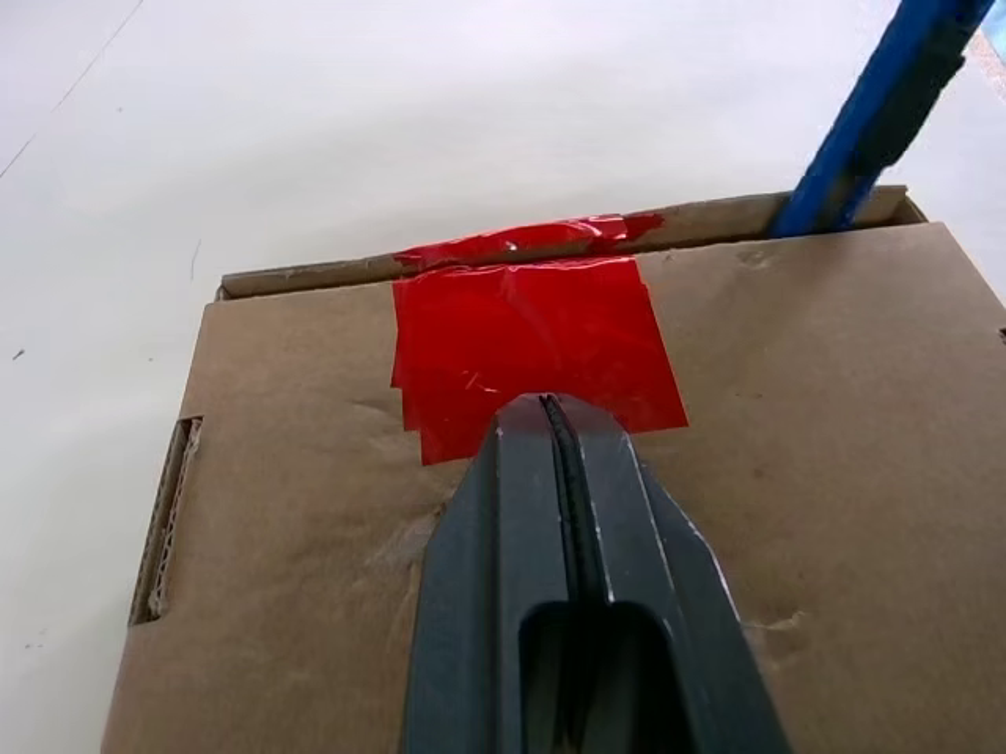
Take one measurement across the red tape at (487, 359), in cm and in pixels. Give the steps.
Physical size: about 4.9 cm
Edge pixels: (393, 374), (661, 333)
Size in the image = sqrt((661 - 393)^2 + (374 - 333)^2) = 271 px
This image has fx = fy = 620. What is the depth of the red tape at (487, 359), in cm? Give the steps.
Distance from the camera = focal length * physical size / size in the image = 620 * 4.9 / 271 = 11.2 cm
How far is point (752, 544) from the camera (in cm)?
9.1
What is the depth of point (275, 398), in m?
0.111
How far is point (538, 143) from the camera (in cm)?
22.4
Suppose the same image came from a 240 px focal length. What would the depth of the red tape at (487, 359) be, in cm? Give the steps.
Distance from the camera = focal length * physical size / size in the image = 240 * 4.9 / 271 = 4.3 cm
